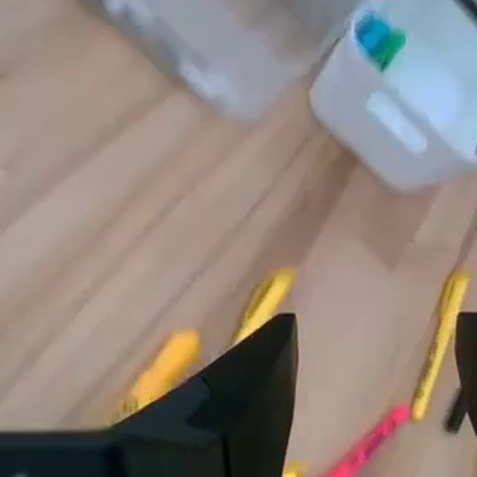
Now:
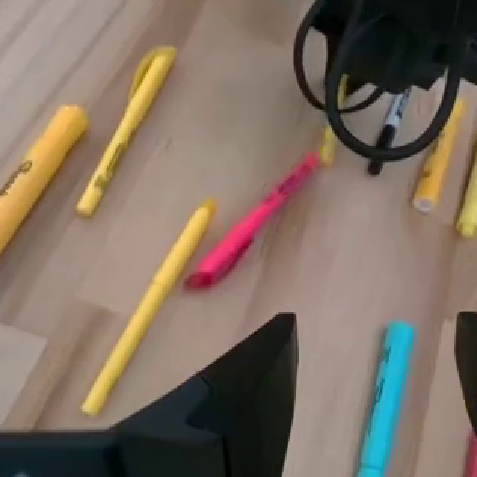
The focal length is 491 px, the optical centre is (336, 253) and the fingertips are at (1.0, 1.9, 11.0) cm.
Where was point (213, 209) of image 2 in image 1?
[299, 472]
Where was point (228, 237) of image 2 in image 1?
out of view
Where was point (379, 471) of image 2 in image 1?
out of view
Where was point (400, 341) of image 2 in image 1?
out of view
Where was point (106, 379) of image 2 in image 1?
out of view
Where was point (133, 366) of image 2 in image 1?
out of view
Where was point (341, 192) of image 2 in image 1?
[419, 449]
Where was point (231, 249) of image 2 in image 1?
out of view
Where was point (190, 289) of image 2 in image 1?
out of view
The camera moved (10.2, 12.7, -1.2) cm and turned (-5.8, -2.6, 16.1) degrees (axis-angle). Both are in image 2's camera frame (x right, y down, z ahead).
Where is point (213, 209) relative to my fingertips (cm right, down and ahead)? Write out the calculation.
Same point in image 1: (299, 472)
Lens distortion: small
Without the rotation = (299, 472) rotated by (5.8, 2.6, -16.1) degrees = (375, 414)
Disparity in y = 414 - 209 = 205 px
Pixels from centre = 414 - 253 = 161 px
Depth = (focal length × move down - pixels from centre × move ahead) / disparity = (491 × 12.7 - 161 × (-1.2)) / 205 = (6235.7 - (-193.2)) / 205 = 6428.9 / 205 = 31.4 cm
Right of the camera = (x - centre x) × depth / focal length = (213 - 336) × 31.4 / 491 = -7.9 cm
Down from the camera = (y - centre y) × depth / focal length = (209 - 253) × 31.4 / 491 = -2.8 cm
Offset = (right, down, depth) - fingertips = (-7.9, -2.8, 31.4) - (1.0, 1.9, 11.0) = (-8.9, -4.7, 20.4) cm
Between the fingers? no
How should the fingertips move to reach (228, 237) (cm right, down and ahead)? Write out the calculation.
Same point in image 1: out of view, so can't triangulate
Estimated depth ≈ 30.9 cm
Right of the camera = (x - centre x) × depth / focal length = (228 - 336) × 30.9 / 491 = -6.8 cm
Down from the camera = (y - centre y) × depth / focal length = (237 - 253) × 30.9 / 491 = -1.0 cm
Offset = (right, down, depth) - fingertips = (-6.8, -1.0, 30.9) - (1.0, 1.9, 11.0) = (-7.8, -2.9, 19.9) cm
Between the fingers? no
